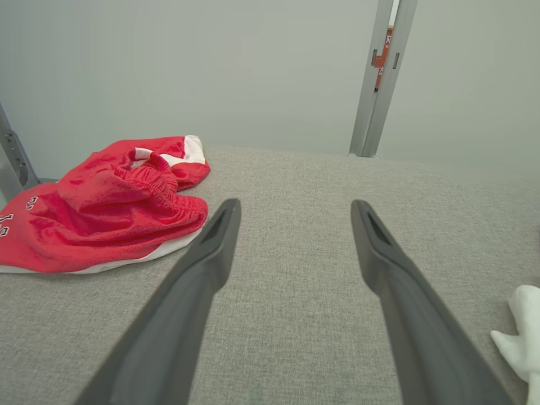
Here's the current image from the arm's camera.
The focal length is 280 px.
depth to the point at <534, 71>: 0.575 metres
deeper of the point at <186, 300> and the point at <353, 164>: the point at <353, 164>
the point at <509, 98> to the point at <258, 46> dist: 0.622 metres
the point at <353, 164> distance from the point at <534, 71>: 0.575 metres
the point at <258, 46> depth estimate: 0.614 metres
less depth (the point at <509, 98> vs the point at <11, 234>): the point at <11, 234>
